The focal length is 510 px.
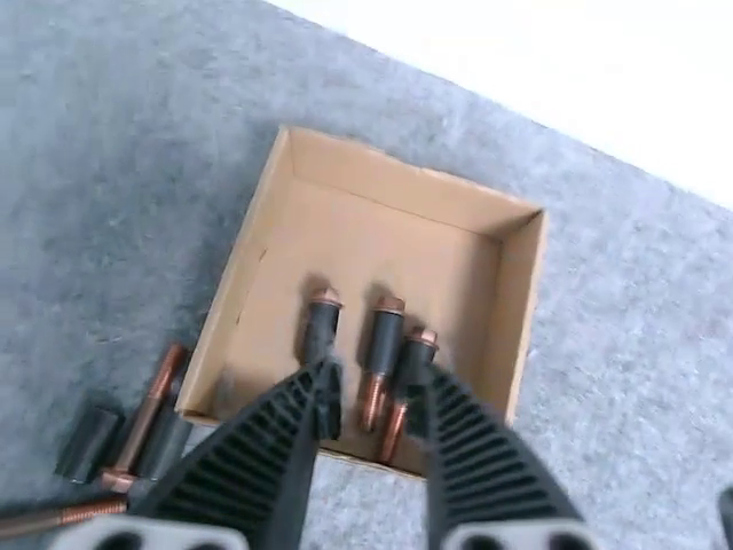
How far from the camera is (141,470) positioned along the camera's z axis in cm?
24.9

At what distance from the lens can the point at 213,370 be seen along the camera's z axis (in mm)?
260

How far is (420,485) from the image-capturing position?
0.919ft

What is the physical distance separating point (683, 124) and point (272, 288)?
0.274 metres

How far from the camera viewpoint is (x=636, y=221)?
0.351 metres

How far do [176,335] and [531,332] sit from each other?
20.7 cm

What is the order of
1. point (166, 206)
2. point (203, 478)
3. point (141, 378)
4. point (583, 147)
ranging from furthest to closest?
1. point (583, 147)
2. point (166, 206)
3. point (141, 378)
4. point (203, 478)

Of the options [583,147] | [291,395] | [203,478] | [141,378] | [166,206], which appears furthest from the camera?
[583,147]

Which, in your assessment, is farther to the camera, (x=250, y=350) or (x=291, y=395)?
(x=250, y=350)

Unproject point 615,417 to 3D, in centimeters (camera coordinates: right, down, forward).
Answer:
(14.0, 8.5, 30.9)

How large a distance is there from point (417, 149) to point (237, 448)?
276 mm

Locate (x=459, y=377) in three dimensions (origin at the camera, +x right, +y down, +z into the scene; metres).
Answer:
(0.046, 0.059, 0.299)

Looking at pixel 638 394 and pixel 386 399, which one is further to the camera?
pixel 638 394

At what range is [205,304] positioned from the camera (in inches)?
11.44

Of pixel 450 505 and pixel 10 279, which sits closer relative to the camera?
pixel 450 505

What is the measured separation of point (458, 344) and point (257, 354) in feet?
0.380

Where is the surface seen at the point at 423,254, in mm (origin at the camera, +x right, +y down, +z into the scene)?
(27, -13, 319)

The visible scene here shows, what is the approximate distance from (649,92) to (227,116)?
260 millimetres

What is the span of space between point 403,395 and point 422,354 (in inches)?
0.95

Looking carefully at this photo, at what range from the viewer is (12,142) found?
0.983 ft

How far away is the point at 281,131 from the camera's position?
0.894 feet

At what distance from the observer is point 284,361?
0.938 ft

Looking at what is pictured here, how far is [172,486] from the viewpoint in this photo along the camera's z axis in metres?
0.081
